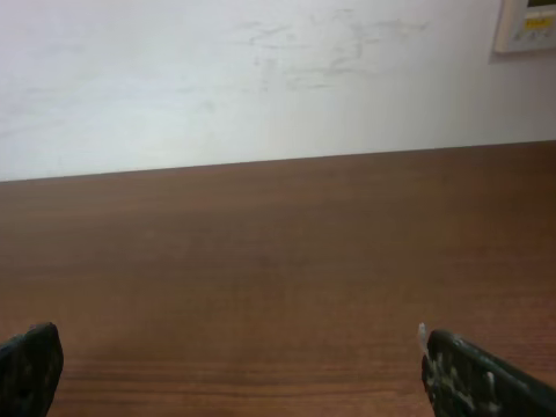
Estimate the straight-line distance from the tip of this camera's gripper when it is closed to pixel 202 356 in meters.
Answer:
0.223

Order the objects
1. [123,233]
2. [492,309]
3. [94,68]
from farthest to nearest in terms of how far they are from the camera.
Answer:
[94,68], [123,233], [492,309]

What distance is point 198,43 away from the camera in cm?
53.2

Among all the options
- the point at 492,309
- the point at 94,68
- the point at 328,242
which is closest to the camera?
the point at 492,309

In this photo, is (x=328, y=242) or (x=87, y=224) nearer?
(x=328, y=242)

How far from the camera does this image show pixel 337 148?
625mm

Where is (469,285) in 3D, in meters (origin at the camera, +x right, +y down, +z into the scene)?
(0.173, 0.070, 0.356)

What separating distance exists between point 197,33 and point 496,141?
49.8 cm

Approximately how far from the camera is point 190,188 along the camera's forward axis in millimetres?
556

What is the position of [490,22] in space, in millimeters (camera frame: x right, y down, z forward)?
(293, -258, 543)

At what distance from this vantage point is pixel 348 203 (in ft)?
1.626

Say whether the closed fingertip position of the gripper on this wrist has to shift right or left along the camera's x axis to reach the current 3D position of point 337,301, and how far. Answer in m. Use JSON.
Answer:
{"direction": "right", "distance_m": 0.061}

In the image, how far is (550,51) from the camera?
0.568 metres

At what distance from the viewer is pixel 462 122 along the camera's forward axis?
2.016ft

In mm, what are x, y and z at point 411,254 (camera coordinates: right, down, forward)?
(136, 47, 399)

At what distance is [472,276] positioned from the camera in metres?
0.367

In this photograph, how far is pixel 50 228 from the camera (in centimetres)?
47.5

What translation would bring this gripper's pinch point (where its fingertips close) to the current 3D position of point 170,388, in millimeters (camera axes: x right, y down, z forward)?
(-71, 98, 176)

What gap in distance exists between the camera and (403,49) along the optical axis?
1.818ft

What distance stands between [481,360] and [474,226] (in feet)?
1.316

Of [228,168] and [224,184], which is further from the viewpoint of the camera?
[228,168]

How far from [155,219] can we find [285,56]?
0.982 feet

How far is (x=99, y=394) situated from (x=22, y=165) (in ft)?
1.666

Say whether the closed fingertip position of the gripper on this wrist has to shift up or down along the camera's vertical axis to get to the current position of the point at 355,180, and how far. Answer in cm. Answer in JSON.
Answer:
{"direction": "up", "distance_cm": 7.5}

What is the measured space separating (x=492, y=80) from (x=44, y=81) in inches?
26.68

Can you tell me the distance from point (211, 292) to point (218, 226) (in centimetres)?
11.7

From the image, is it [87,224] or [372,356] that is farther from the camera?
[87,224]
